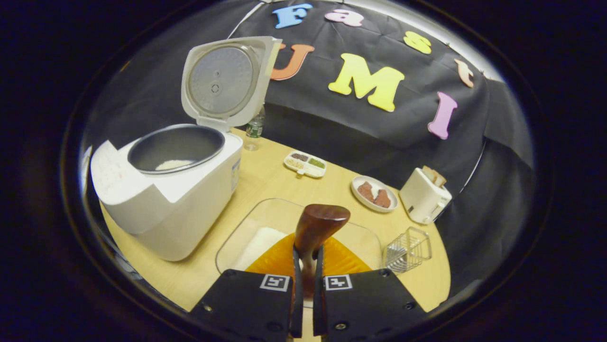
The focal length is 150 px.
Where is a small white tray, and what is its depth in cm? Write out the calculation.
Pixel: (310, 170)
Edge pixels: (285, 158), (325, 170)
Size in pixels = sqrt((325 - 285)**2 + (170 - 158)**2) = 42 px
True size ~ 16.3 cm
Depth = focal length * true size / size in pixels = 150 * 16.3 / 42 = 58.2 cm
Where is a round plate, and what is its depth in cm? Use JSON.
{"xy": [359, 179], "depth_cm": 58.2}
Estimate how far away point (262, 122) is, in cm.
52.5
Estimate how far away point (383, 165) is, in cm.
75.0
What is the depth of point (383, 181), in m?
0.790
